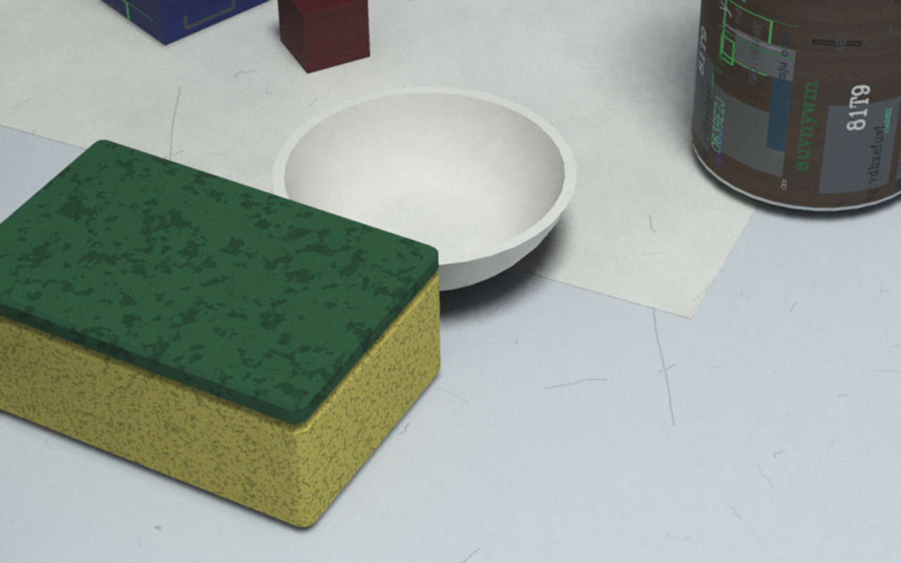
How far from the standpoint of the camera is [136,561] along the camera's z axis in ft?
1.534

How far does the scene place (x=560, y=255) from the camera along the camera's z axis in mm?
551

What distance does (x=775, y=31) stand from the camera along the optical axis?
53.0 centimetres

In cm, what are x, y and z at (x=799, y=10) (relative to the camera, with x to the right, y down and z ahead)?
(8.7, -6.8, 52.3)

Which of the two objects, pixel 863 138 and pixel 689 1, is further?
pixel 689 1

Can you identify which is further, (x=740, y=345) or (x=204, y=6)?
(x=204, y=6)

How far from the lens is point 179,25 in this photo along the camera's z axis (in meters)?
0.632

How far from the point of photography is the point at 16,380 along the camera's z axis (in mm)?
494

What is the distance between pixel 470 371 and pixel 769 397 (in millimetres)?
73

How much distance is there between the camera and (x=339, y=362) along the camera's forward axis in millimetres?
461

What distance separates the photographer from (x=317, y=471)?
466 millimetres

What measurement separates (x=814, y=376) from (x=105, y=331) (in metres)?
0.173

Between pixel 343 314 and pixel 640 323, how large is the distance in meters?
0.092

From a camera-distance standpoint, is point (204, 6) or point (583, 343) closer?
point (583, 343)

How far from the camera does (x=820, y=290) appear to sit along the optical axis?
540 mm

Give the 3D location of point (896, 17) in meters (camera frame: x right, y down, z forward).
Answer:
(0.111, -0.066, 0.524)

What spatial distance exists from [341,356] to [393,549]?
0.149ft

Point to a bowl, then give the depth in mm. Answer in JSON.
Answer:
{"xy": [435, 174], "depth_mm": 570}
